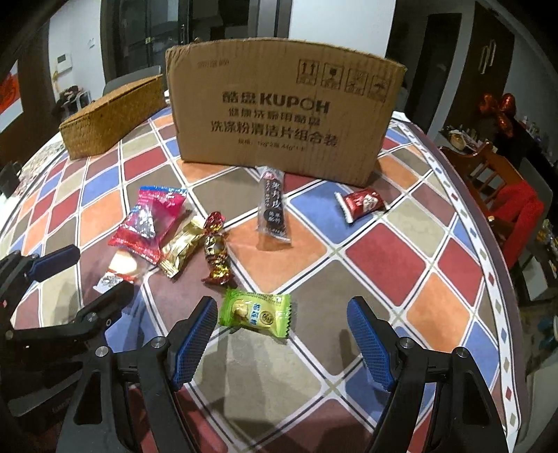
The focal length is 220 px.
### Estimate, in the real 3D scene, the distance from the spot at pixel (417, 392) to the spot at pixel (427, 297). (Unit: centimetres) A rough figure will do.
14 centimetres

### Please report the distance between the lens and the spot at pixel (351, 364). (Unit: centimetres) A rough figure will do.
12 centimetres

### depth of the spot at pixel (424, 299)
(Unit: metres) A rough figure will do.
0.16 metres

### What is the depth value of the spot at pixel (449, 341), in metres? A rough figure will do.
0.13 metres

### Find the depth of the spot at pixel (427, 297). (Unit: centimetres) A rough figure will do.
16 centimetres

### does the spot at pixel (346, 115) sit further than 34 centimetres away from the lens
no

